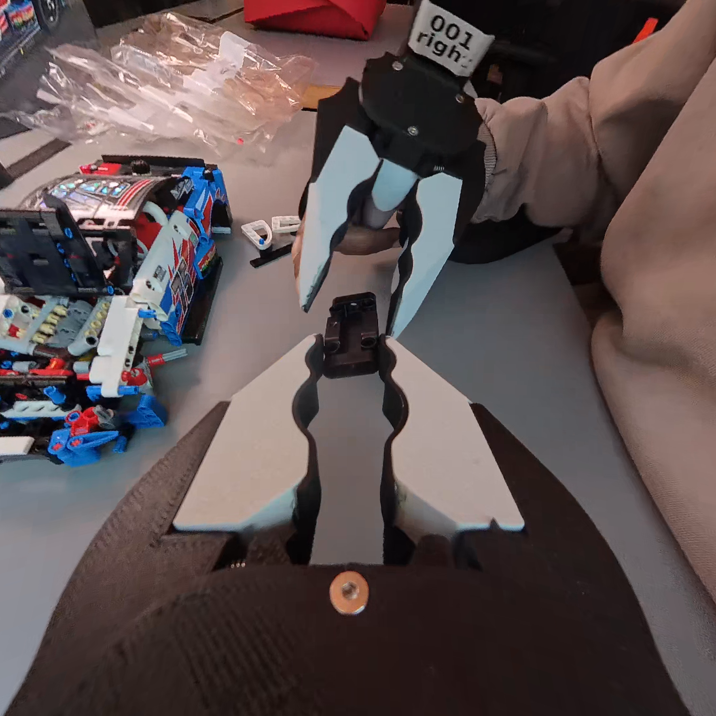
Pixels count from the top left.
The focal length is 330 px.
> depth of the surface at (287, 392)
9.8 cm.
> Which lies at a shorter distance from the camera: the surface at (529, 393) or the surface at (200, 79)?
The surface at (529, 393).
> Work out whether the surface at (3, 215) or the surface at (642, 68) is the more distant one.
The surface at (642, 68).
